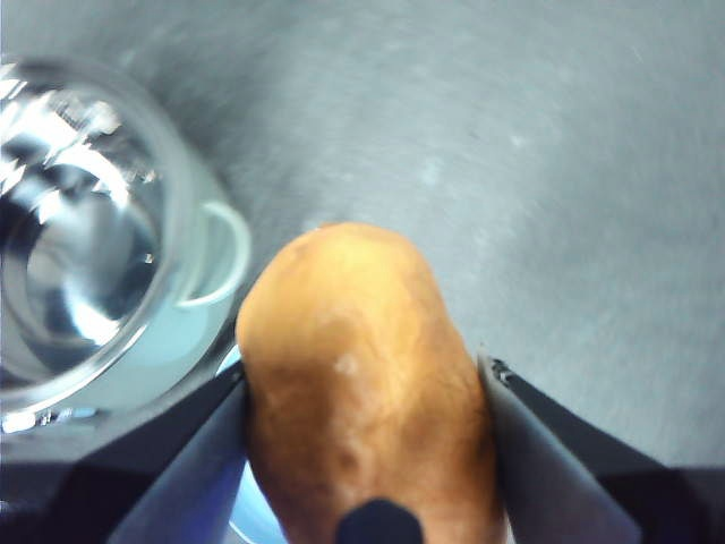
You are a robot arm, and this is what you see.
lens-to-surface at (597,211) distance (cm): 45
camera range to the potato @ (364,384) (cm): 9
more remote of the surface at (582,528) and the surface at (67,53): surface at (67,53)
depth of the surface at (513,434) (cm): 11
